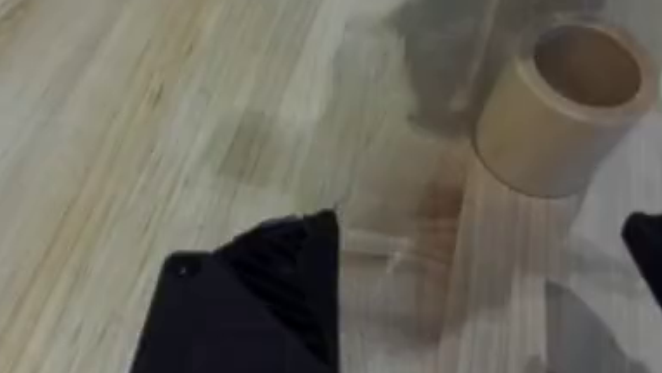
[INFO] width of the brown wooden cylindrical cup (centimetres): 5.3
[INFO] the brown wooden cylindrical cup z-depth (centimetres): 26.0
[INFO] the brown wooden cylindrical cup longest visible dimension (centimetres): 7.8
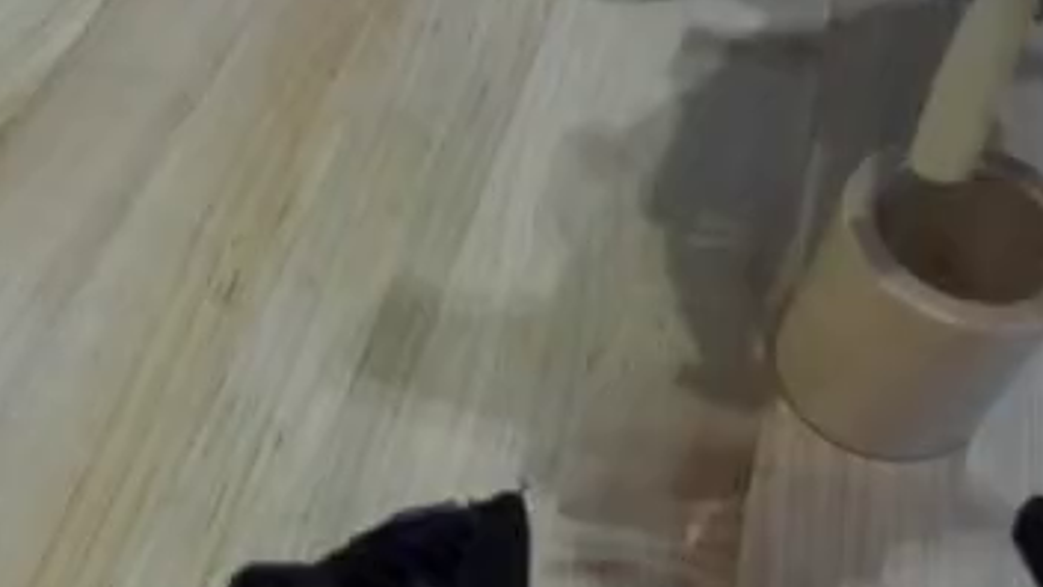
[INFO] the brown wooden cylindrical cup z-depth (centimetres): 24.2
